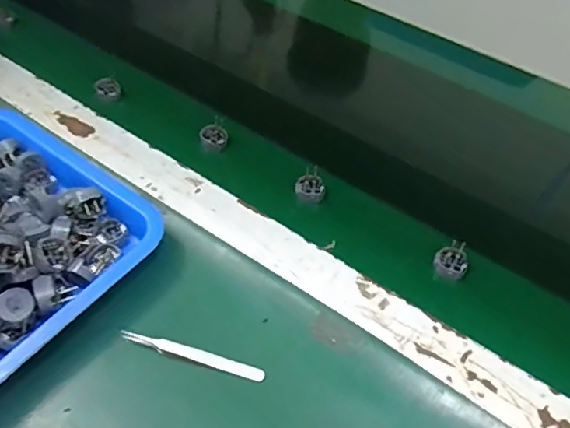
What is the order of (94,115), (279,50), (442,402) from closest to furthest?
(442,402)
(94,115)
(279,50)

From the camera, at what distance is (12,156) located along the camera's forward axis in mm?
542

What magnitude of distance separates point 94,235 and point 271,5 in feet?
2.955

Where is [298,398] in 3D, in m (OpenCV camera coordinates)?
(0.011, 0.139, 0.421)

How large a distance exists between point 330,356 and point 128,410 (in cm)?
15.6

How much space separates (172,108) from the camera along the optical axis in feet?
2.136

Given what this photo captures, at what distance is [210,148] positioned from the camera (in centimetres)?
60.4

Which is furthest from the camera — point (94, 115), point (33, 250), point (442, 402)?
point (94, 115)

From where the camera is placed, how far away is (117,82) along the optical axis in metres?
0.641

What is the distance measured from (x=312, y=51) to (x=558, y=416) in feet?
3.689

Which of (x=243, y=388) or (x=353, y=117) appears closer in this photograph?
(x=243, y=388)

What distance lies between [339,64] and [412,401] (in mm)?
1145

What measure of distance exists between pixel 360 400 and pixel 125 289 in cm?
21.6

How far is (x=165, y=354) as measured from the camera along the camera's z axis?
1.442ft

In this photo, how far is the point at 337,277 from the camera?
0.484 meters

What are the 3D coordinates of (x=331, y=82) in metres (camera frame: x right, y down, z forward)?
(0.122, -0.341, 1.443)

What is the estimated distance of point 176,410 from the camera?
1.369 feet

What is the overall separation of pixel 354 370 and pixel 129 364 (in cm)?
17.4

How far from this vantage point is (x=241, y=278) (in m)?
0.475

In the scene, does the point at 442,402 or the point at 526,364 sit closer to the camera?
the point at 442,402

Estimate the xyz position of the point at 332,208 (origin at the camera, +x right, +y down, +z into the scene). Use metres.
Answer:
(0.048, -0.005, 0.557)

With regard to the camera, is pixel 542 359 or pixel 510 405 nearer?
pixel 510 405

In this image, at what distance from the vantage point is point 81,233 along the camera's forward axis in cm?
48.7
